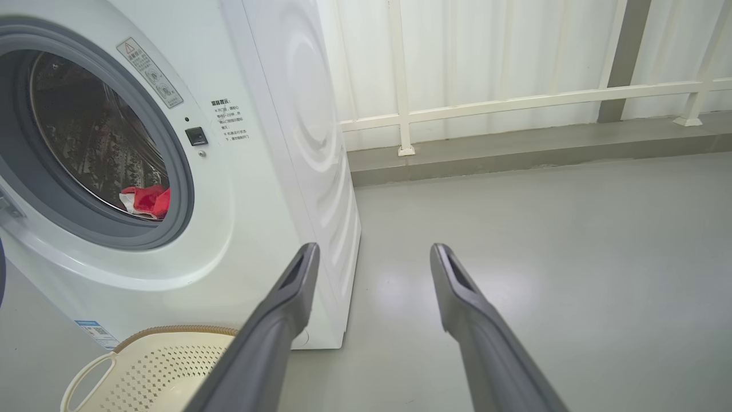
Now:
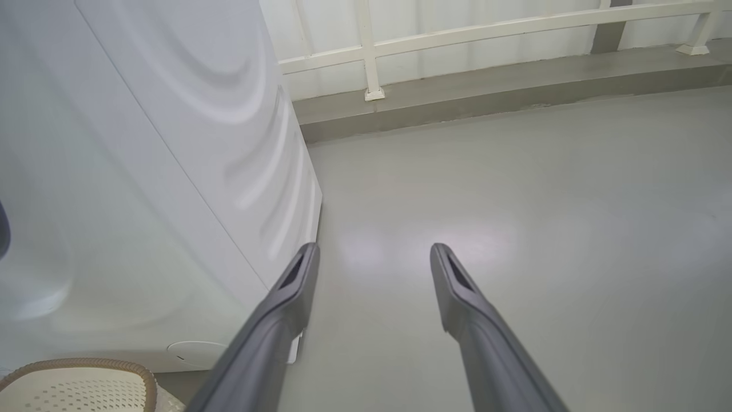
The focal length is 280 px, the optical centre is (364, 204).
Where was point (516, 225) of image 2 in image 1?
[522, 261]
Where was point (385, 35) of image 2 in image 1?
[418, 106]
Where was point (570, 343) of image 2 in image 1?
[561, 352]
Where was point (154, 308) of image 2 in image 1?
[261, 286]
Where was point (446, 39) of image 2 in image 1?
[468, 110]
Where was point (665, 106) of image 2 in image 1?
[662, 170]
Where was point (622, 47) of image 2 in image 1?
[625, 117]
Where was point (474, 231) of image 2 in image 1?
[487, 264]
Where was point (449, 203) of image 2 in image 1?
[467, 241]
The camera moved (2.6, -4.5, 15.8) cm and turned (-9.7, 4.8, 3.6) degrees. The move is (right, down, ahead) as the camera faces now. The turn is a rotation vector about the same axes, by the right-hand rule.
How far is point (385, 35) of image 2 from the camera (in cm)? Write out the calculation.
In image 1: (418, 106)
Lens distortion: small
With the camera's turn undone = (418, 106) rotated by (9.7, -4.8, -3.6) degrees = (389, 48)
Parallax in y = 48 − 35 = 13 px
Pixels from centre = 48 − 204 = -156 px
Depth = (focal length × move down − pixels from centre × move ahead) / parallax = (280 × (-4.5) − (-156) × 15.8) / 13 = (-1260 − (-2464.8)) / 13 = 1204.8 / 13 = 92.7 cm
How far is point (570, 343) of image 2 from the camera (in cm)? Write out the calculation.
In image 1: (561, 352)
Lens distortion: small
With the camera's turn undone = (561, 352) rotated by (9.7, -4.8, -3.6) degrees = (523, 280)
Parallax in y = 280 − 343 = -63 px
Pixels from centre = 280 − 204 = 76 px
Depth = (focal length × move down − pixels from centre × move ahead) / parallax = (280 × (-4.5) − 76 × 15.8) / (-63) = (-1260 − 1200.8) / (-63) = -2460.8 / (-63) = 39.1 cm
